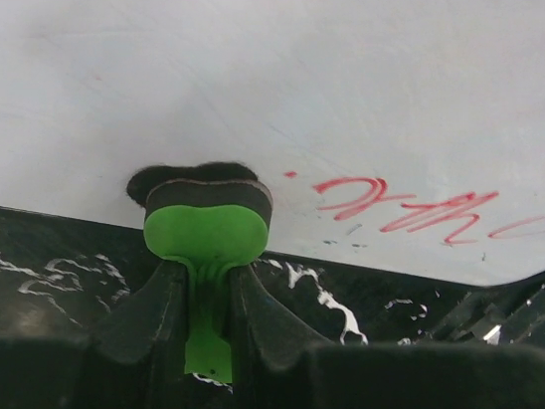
Depth reading at point column 330, row 204, in meters? Reply in plain English. 0.151 m.
Depth-wise, point column 464, row 321 or point column 282, row 95: which comes first? Reply in plain English. Point column 282, row 95, it seems.
How far into the scene is point column 226, row 48, counting from the camera, in meters? Reply in plain English. Approximately 0.100 m.
From point column 282, row 95, how far is point column 464, row 321, in meters? Reply in plain English. Around 0.173 m, point to point.
Does the gap between the lens and point column 52, row 325 exceed 0.11 m? Return a boolean. true
Depth to point column 0, row 223, please. Answer in meters. Reply in plain English. Estimated at 0.138 m.
